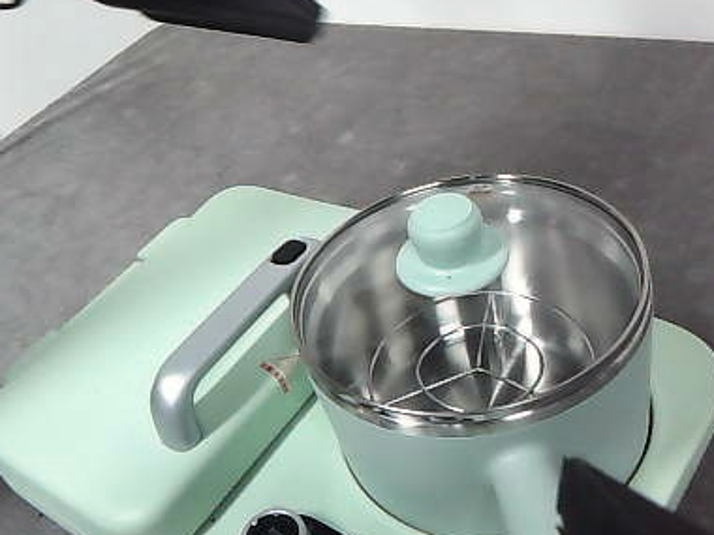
L/R of the pot seen at (474, 312) w.r.t. gripper = right
the pot seen at (474, 312) depth from viewpoint = 0.40 m
